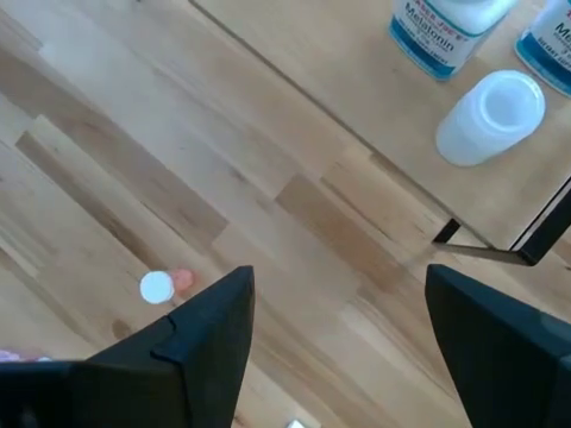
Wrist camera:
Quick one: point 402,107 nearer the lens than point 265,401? Yes.
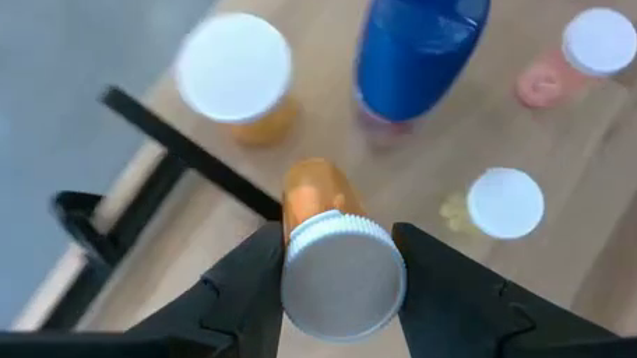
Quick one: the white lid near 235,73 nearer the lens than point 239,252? No.
